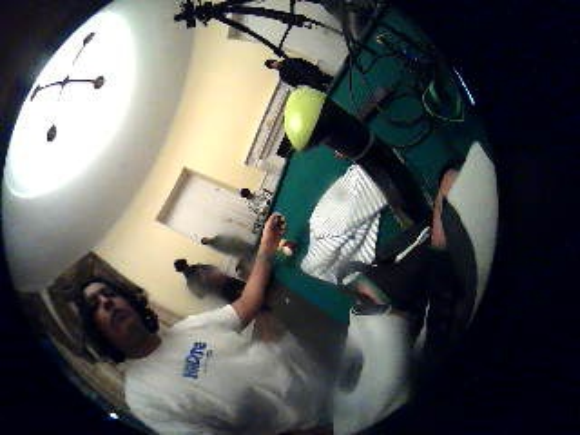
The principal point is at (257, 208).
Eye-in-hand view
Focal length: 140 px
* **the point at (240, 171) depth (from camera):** 126.1 inches.
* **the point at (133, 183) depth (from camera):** 105.5 inches.
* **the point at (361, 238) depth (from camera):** 8.3 inches.
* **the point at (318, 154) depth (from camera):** 26.9 inches.
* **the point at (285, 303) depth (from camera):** 12.5 inches.
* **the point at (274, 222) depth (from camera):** 18.3 inches.
